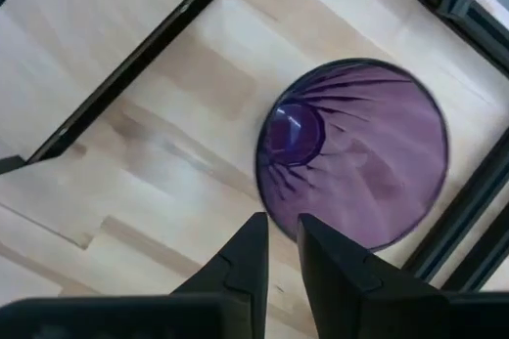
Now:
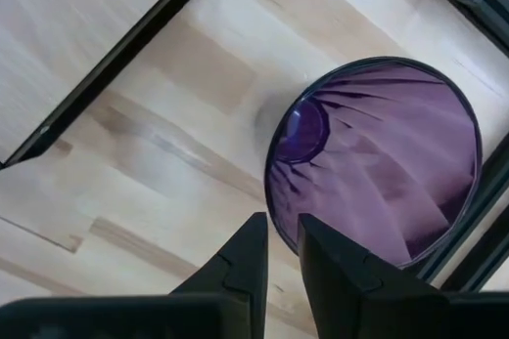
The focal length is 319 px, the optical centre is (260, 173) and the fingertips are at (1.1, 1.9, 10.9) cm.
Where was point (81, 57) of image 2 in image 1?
[97, 63]
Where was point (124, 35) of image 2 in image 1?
[137, 47]
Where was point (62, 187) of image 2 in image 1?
[76, 186]
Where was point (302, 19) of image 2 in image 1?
[298, 32]
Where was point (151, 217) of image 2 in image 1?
[158, 216]
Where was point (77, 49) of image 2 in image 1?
[95, 58]
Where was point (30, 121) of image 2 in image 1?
[51, 123]
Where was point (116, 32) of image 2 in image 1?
[130, 45]
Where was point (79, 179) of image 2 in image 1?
[93, 179]
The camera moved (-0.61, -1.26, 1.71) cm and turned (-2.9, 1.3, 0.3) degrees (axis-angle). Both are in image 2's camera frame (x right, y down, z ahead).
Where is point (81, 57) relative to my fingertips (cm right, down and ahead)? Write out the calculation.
Match in image 1: (97, 63)
Lens distortion: small, but there's too little parallax to triangulate reliably
Depth by eye ≈ 20.3 cm
Right of the camera ≈ -11.5 cm
Down from the camera ≈ -7.5 cm
Offset = (right, down, depth) - fingertips = (-11.5, -7.5, 20.3) - (1.1, 1.9, 10.9) = (-12.6, -9.4, 9.4) cm
Would closing now pinch that exact spot? no
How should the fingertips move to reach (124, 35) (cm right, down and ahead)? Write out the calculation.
Match in image 1: (137, 47)
Lens distortion: small
With the camera's turn undone = (137, 47) rotated by (2.9, -1.3, -0.3) degrees = (125, 27)
Shift in y = 27 - 35 = -8 px, too small to triangulate
Depth by eye ≈ 20.4 cm
Right of the camera = (x - centre x) * depth / focal length = (124 - 260) * 20.4 / 319 = -8.7 cm
Down from the camera = (y - centre y) * depth / focal length = (35 - 173) * 20.4 / 319 = -8.8 cm
Offset = (right, down, depth) - fingertips = (-8.7, -8.8, 20.4) - (1.1, 1.9, 10.9) = (-9.8, -10.7, 9.5) cm
Would closing now pinch that exact spot? no
